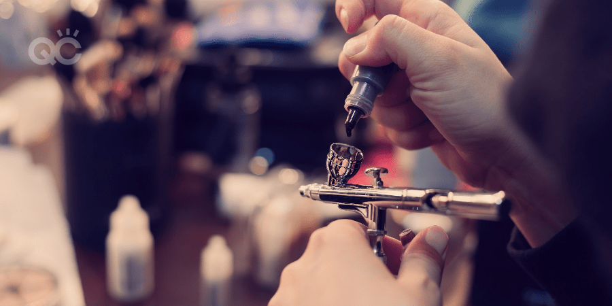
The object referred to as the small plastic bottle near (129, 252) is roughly 10.2 cm long.
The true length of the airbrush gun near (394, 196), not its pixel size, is 12.7 cm.
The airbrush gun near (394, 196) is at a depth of 29.6 cm.
